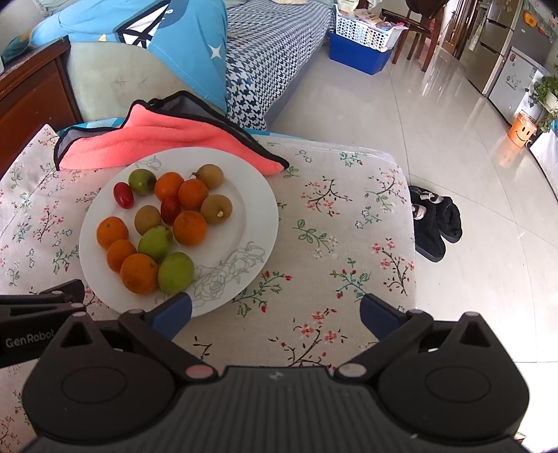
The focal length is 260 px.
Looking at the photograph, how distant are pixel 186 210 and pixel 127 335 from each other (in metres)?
0.178

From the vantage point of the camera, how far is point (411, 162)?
86.9 cm

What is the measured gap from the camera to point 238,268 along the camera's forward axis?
21.1cm

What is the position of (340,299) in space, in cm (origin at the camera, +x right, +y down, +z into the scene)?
(5.7, 5.7, 21.9)

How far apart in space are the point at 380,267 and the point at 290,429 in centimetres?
22.4

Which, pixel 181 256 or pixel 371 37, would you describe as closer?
pixel 181 256

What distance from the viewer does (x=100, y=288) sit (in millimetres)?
187

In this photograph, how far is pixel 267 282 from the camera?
22.2 centimetres

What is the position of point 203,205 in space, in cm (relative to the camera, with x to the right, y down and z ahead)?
(-6.5, -2.7, 22.8)

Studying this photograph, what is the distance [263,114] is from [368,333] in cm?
46.0

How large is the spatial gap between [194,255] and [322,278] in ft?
0.383

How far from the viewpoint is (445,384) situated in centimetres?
4.4

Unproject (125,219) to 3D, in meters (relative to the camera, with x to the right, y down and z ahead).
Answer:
(-0.156, -0.016, 0.237)

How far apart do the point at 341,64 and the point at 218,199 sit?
163.7cm

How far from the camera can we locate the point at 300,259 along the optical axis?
9.32 inches

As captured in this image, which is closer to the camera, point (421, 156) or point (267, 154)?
point (267, 154)

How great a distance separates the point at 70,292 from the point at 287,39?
0.828m

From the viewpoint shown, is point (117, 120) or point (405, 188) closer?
point (405, 188)

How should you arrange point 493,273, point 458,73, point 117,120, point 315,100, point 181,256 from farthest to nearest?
point 458,73 > point 315,100 > point 493,273 > point 117,120 > point 181,256

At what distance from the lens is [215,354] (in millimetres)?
183

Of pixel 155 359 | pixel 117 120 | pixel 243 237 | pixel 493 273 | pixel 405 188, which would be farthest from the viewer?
pixel 493 273

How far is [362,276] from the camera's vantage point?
23.3cm

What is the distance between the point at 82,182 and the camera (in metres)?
0.271
